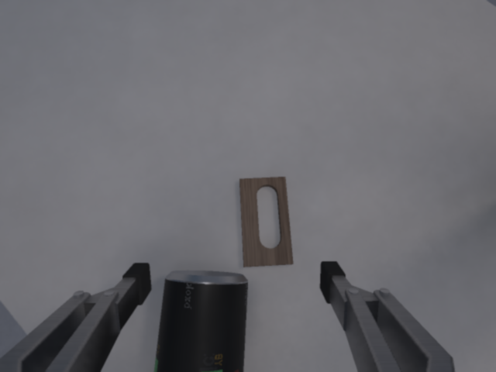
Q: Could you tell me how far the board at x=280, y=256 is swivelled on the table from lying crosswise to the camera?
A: 87°.
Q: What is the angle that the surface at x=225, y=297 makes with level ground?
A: 32°.
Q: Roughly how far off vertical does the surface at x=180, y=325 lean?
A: 69°.
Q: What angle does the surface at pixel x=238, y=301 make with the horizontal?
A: 53°.
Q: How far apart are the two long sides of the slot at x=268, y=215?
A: 0.02 m.
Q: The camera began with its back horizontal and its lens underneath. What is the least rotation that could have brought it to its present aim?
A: 14°.
